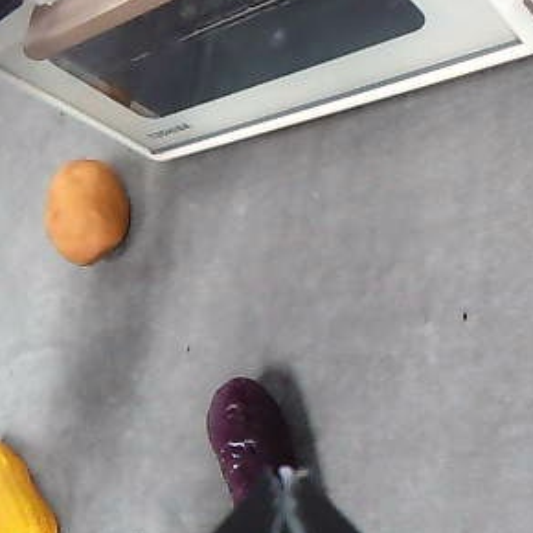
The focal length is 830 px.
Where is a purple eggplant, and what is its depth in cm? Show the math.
Pixel: (247, 432)
Edge pixels: (214, 449), (287, 421)
Size in pixels = sqrt((287 - 214)^2 + (449 - 421)^2) = 78 px
Real size ≈ 4.8 cm
Distance from the camera = focal length * real size / size in pixels = 830 * 4.8 / 78 = 51.1 cm
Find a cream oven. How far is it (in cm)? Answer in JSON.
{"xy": [294, 26], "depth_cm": 44.6}
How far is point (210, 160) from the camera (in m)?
0.629
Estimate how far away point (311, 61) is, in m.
0.480
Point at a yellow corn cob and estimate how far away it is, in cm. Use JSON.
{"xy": [10, 506], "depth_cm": 60.9}
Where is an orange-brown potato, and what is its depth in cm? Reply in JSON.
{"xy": [87, 210], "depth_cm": 62.8}
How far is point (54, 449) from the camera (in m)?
0.646
